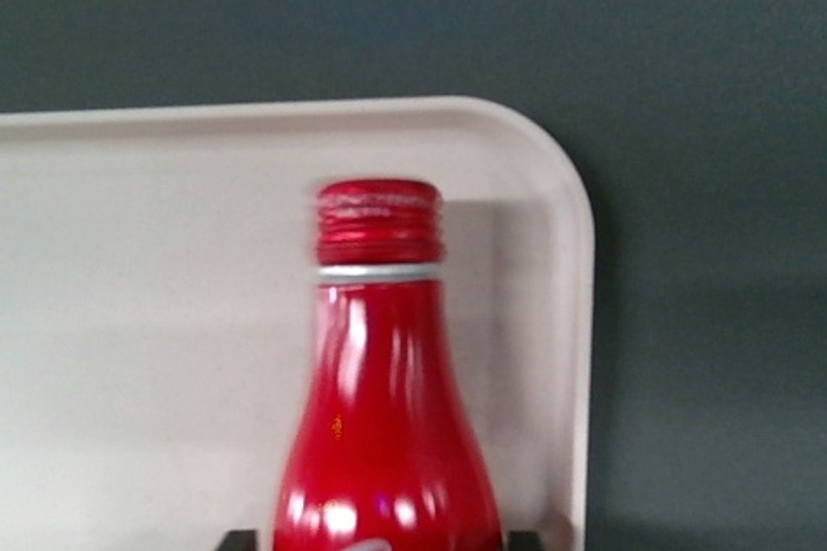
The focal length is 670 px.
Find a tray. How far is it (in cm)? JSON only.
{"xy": [82, 283], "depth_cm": 19.4}
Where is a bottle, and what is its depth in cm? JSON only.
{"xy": [385, 525], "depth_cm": 12.2}
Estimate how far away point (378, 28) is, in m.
0.177
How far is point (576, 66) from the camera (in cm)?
17.1
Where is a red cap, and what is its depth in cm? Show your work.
Location: (375, 219)
Endpoints: (318, 221), (437, 221)
Size in pixels = 437 − 318 = 119 px
Real size ≈ 2.4 cm
Depth = focal length × real size / size in pixels = 670 × 2.4 / 119 = 13.5 cm
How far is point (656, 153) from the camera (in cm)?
16.9
